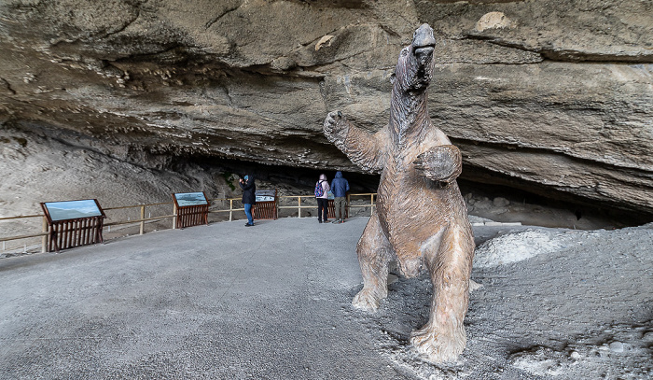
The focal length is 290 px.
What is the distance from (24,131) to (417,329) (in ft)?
35.5

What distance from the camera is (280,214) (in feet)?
34.5

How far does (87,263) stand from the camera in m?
3.17

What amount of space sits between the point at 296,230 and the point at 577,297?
4.27 meters

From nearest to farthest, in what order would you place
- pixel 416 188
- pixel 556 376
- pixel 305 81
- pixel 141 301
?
pixel 556 376, pixel 416 188, pixel 141 301, pixel 305 81

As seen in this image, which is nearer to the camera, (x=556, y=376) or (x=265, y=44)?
(x=556, y=376)

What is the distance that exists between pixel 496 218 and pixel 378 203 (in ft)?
29.5

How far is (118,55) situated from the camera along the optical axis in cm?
446

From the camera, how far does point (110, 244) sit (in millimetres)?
4328

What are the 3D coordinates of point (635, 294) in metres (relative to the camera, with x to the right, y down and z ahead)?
(2.14, 0.72, 2.03)

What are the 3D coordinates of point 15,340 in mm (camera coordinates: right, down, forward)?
(-1690, 816, 1596)

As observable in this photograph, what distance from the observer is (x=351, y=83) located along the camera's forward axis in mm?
4750

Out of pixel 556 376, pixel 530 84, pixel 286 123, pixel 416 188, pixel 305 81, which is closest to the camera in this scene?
pixel 556 376

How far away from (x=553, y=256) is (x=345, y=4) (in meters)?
3.75

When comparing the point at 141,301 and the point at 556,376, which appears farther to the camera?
the point at 141,301

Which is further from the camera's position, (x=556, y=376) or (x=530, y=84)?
(x=530, y=84)

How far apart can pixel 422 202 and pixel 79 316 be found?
2.28 meters

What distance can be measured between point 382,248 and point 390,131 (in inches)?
31.7

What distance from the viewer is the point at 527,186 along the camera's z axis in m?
7.18

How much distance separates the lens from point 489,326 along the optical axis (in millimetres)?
1785

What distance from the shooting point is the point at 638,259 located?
2.62 metres

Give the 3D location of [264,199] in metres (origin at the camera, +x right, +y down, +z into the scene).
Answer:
(-1.67, 0.25, 7.90)

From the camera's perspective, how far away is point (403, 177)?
70.7 inches
